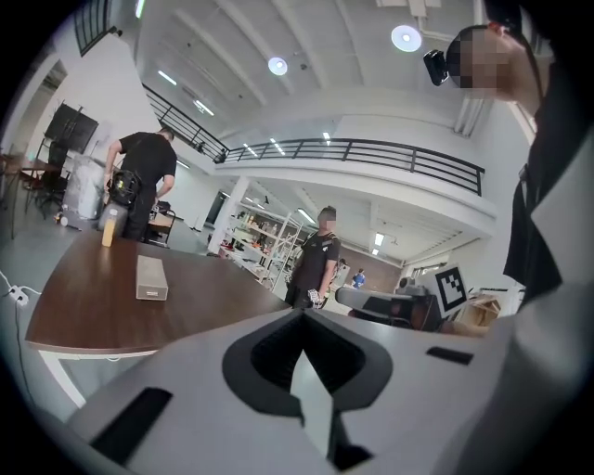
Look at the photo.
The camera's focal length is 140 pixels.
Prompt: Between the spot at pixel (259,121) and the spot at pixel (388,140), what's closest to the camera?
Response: The spot at pixel (388,140)

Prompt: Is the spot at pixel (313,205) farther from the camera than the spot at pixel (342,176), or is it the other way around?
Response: The spot at pixel (313,205)

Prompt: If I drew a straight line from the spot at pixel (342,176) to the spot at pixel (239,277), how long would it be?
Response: Approx. 2.14 m

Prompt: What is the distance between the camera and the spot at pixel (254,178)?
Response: Approx. 3.36 m

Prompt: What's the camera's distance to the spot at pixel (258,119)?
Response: Approx. 4.55 m

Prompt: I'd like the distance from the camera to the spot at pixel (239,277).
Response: Approx. 1.00 m

